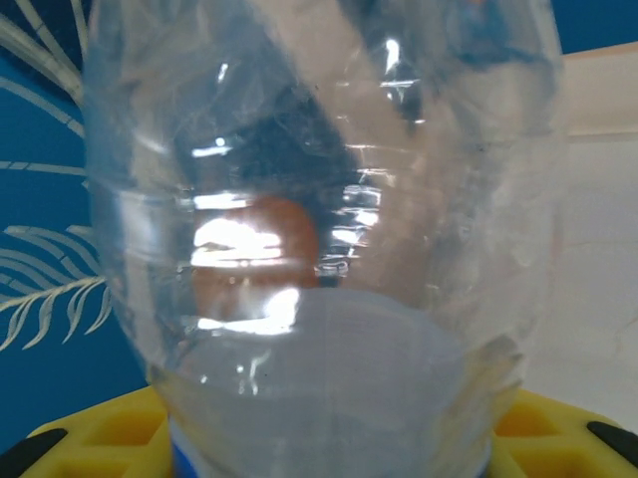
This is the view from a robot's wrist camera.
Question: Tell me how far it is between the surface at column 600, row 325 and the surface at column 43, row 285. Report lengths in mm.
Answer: 519mm

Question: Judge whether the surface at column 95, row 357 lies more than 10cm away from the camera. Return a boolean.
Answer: true

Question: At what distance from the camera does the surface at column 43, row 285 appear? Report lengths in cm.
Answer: 25.9cm

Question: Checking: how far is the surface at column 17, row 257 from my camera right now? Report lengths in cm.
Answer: 24.8cm

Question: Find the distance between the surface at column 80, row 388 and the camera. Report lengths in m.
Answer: 0.282m

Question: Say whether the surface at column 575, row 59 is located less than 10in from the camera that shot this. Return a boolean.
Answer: false

